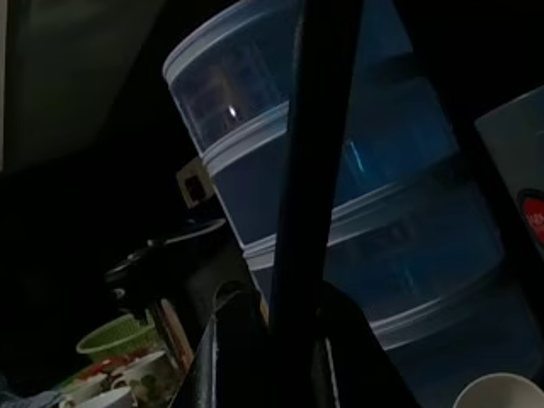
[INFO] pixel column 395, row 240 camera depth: 58.4cm.
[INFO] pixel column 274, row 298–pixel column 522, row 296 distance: 56.6cm.
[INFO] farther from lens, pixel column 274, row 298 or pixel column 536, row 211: Pixel column 536, row 211.
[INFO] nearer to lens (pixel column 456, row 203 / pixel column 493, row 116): Pixel column 493, row 116.
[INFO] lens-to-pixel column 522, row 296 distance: 60.3cm.
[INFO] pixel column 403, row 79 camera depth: 59.5cm.
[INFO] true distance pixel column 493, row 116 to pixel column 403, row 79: 13.6cm.
